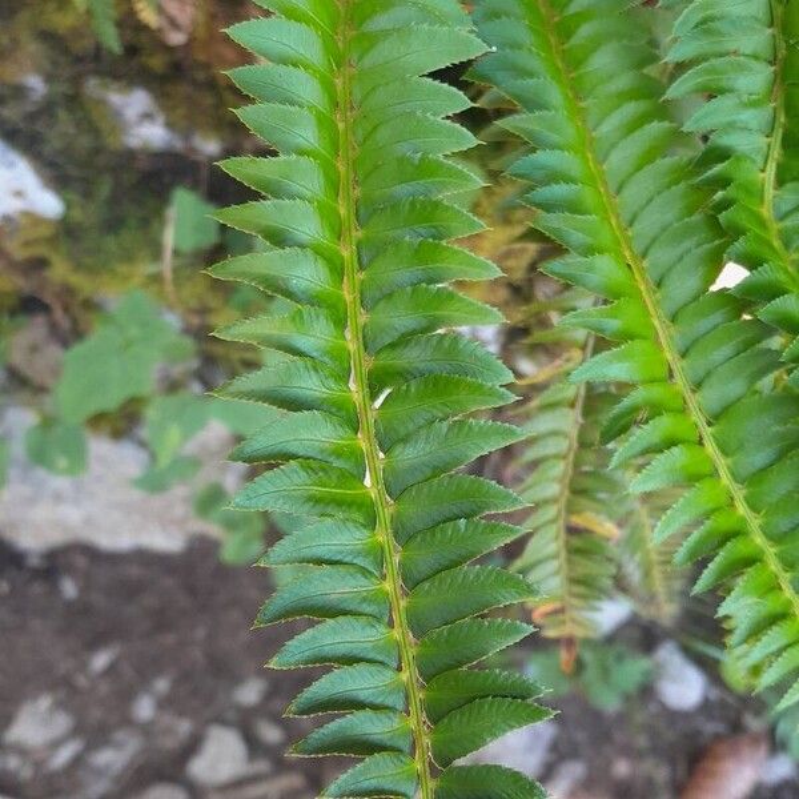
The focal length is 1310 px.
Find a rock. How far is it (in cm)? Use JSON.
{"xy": [136, 116], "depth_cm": 37.5}
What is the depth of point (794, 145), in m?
0.303
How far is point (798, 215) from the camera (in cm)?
30.0
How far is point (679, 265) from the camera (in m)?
0.308
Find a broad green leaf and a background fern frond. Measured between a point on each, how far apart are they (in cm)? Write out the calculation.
Broad green leaf: pixel (57, 446), depth ~ 43.3 cm
Background fern frond: pixel (567, 505), depth ~ 36.1 cm
Gap across the image ~ 15.9 cm
Depth gap = 43.3 - 36.1 = 7.2 cm
Total distance = sqrt(gap across the image**2 + depth gap**2) = sqrt(15.9**2 + 7.2**2) = 17.5 cm
